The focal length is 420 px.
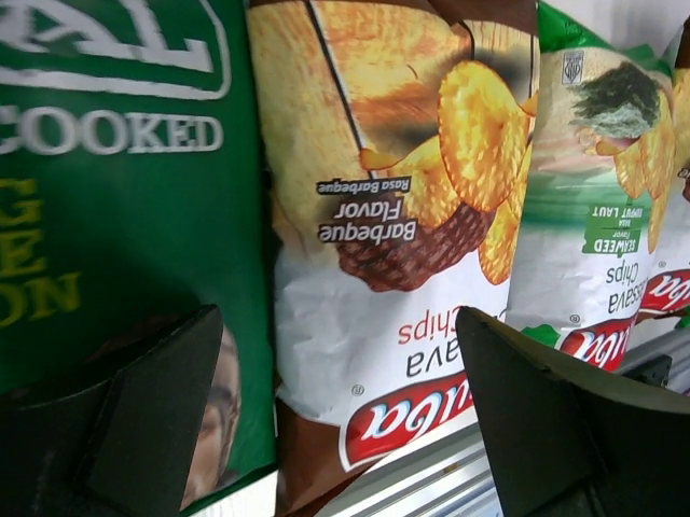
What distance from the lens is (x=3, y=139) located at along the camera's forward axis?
0.100 meters

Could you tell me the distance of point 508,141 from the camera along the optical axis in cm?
19.4

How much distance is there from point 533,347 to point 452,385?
0.394 ft

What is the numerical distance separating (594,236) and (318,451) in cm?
19.9

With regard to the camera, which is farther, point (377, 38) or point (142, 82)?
point (377, 38)

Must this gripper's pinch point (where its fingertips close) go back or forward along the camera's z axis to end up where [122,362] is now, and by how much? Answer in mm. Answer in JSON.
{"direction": "back", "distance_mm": 58}

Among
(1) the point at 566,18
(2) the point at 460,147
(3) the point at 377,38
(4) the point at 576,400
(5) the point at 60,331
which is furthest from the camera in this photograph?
(1) the point at 566,18

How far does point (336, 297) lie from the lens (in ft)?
0.581

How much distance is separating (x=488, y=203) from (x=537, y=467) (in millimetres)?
128

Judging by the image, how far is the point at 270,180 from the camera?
0.168 m

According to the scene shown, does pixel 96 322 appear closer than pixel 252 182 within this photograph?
Yes

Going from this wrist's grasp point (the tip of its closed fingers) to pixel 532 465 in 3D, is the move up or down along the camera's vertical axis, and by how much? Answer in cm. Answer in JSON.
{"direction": "down", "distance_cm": 2.6}

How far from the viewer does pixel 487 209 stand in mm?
193

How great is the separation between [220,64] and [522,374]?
0.438ft

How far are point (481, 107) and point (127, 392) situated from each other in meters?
0.163

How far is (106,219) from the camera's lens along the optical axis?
4.74 inches

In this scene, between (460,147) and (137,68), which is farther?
(460,147)

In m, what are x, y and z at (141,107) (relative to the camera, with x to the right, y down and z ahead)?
(-0.060, -0.045, 0.121)

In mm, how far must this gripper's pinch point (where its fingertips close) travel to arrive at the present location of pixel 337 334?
36

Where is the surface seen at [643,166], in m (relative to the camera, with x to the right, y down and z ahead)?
(0.179, -0.058, 0.251)

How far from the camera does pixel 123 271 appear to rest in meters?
0.128

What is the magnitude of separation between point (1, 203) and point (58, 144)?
0.020 metres

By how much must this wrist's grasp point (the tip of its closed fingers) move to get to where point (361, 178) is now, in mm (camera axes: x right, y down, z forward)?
(8, -51, 8)

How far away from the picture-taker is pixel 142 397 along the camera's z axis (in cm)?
8.9

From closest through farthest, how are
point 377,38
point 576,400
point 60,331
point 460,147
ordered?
1. point 576,400
2. point 60,331
3. point 377,38
4. point 460,147

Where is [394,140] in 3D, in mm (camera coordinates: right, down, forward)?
(18, -45, 156)

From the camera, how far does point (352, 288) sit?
0.573ft
